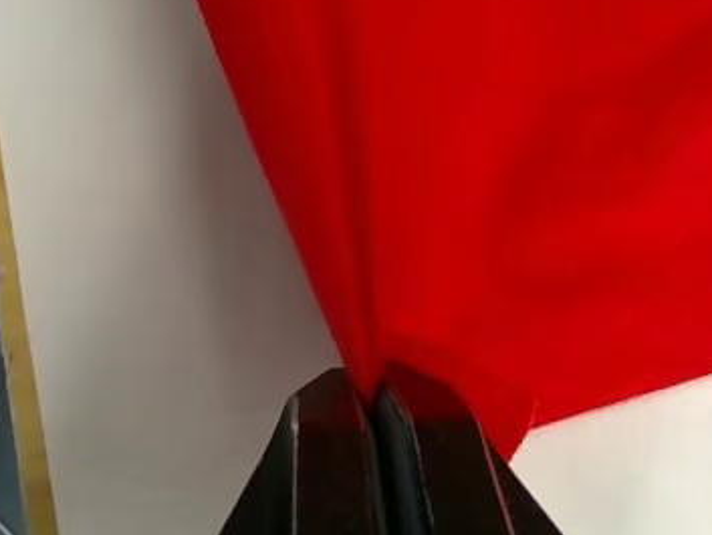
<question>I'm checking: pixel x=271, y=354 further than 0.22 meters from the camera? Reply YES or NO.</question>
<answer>NO</answer>
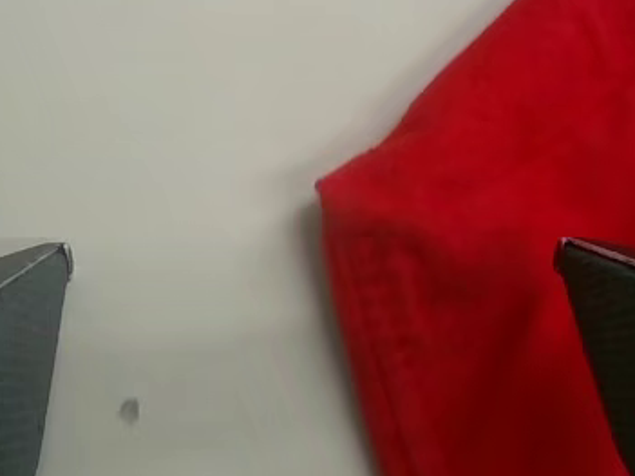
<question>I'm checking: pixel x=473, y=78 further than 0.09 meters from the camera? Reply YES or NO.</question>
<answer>YES</answer>
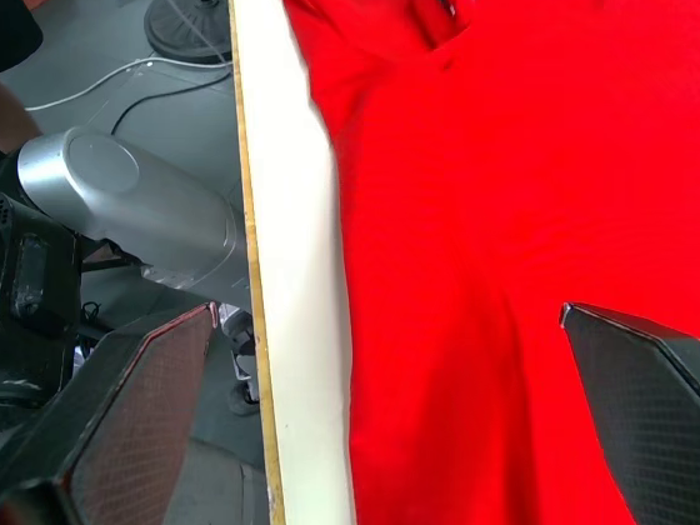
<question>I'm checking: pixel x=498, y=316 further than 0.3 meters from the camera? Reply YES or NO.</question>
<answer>NO</answer>
